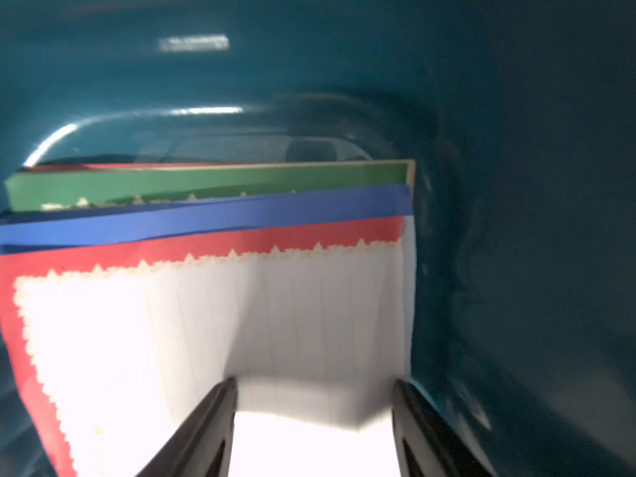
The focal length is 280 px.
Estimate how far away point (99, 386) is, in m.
0.091
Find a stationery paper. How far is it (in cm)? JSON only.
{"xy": [130, 323], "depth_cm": 8.8}
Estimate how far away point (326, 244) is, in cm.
8.5
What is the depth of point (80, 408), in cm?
9.2
